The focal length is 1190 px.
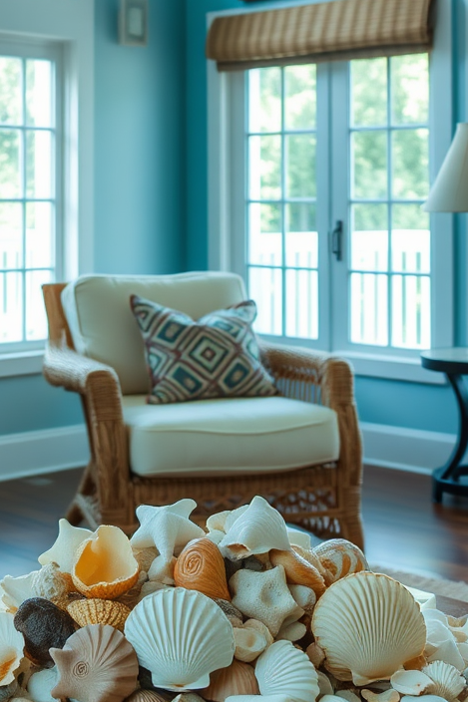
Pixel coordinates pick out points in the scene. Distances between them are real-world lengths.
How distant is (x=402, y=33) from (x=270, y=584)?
12.2 ft

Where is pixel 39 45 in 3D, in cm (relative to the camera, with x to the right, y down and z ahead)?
(-85, -134, 507)

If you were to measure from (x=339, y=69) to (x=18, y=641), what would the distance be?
411cm

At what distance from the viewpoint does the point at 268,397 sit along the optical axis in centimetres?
377

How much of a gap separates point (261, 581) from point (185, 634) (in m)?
0.13

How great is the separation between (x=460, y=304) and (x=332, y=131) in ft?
3.24

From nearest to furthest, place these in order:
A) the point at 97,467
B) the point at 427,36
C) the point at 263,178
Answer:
the point at 97,467 < the point at 427,36 < the point at 263,178

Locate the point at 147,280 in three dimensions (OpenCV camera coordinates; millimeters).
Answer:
(-289, -235, 3956)

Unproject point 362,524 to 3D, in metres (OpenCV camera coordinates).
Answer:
(0.40, 0.54, 3.85)

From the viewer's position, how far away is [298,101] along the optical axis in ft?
17.4

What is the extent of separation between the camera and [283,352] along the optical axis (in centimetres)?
383

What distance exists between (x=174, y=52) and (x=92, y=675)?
4642 millimetres

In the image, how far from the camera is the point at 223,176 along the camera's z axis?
18.2ft

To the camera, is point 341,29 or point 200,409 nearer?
point 200,409

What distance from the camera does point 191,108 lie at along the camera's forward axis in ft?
18.6

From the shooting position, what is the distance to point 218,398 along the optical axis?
369cm

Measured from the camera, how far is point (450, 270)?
4.77m

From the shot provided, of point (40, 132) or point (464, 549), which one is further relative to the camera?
point (40, 132)

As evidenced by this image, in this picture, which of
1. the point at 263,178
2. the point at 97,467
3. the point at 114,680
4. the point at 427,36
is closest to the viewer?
the point at 114,680

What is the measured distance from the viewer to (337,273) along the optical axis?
205 inches

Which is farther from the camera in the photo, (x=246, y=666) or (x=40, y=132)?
(x=40, y=132)

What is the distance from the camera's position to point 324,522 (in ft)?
11.6

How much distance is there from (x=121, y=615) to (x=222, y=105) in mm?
4446
